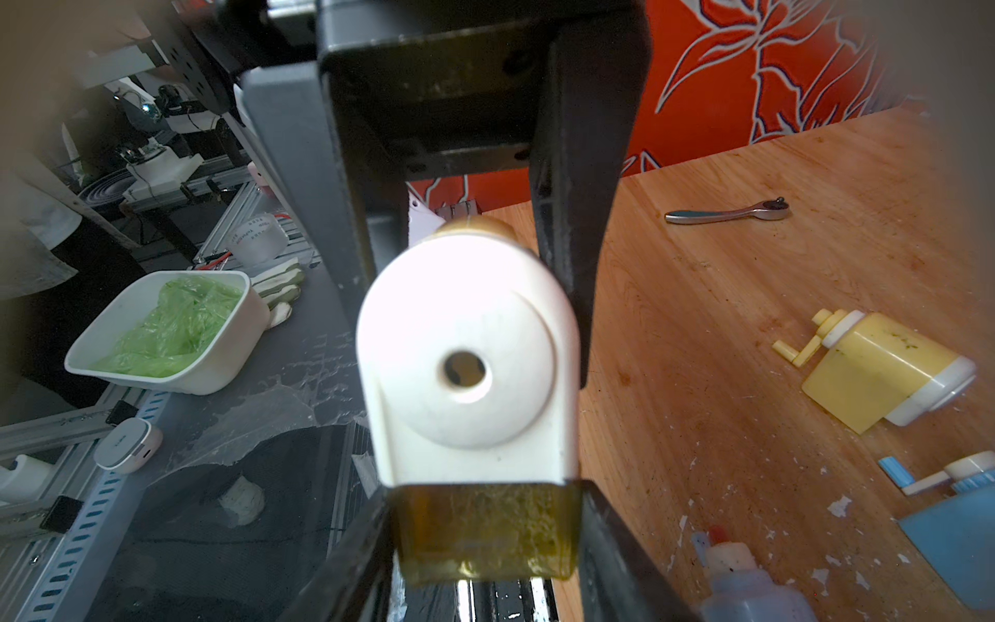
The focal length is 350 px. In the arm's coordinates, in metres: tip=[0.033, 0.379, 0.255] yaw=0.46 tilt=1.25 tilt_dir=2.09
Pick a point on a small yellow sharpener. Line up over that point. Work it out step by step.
Small yellow sharpener: pixel (886, 372)
Spot straight below the gripper: (489, 501)
Error right in the picture ~ 0.270 m
Error up in the picture ~ 0.121 m
Picture right, in the arm's axes = (cos(yaw), sin(yaw)) = (cos(0.46), sin(0.46)) = (0.896, 0.444)
Picture up, in the arm's axes = (-sin(yaw), cos(yaw)) = (-0.444, 0.896)
Move = error right * picture right + error up * picture up = 0.270 * (0.896, 0.444) + 0.121 * (-0.444, 0.896) = (0.188, 0.228) m
Target = tip + move = (0.033, 0.379) + (0.188, 0.228) = (0.221, 0.607) m
Length of the move = sqrt(0.188**2 + 0.228**2) = 0.296 m
Already lined up (within 0.02 m)? 0.296 >= 0.02, so no
